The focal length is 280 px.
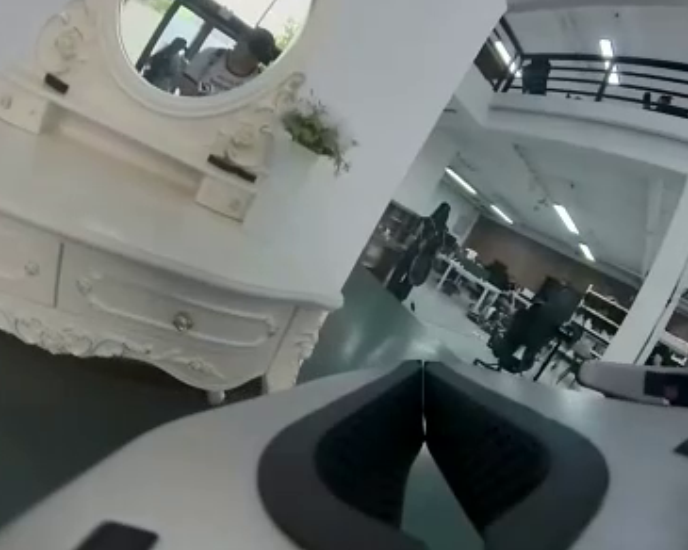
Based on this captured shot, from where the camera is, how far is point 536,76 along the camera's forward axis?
2218 mm

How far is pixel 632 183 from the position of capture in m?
1.63

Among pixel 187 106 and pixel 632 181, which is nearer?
pixel 187 106

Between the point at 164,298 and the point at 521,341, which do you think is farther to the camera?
the point at 521,341

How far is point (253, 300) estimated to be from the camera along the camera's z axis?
0.51 m

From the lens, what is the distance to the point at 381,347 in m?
2.10

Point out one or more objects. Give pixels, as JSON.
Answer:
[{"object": "dressing table", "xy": [66, 251]}]

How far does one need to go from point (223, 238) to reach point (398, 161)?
63.5cm

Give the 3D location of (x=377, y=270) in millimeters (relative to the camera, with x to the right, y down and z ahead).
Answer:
(477, -62, 4089)

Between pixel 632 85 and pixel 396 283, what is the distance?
354.2 cm

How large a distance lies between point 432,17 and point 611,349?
216.3 cm

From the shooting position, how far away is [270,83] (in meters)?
0.63

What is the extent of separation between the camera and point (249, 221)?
2.285 ft

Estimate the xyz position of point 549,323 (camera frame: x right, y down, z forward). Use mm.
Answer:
(1817, 510, 2161)

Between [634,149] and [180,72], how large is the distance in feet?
9.13

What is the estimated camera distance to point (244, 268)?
53.8 centimetres

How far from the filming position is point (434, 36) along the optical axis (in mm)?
710

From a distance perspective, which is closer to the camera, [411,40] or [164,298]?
[164,298]
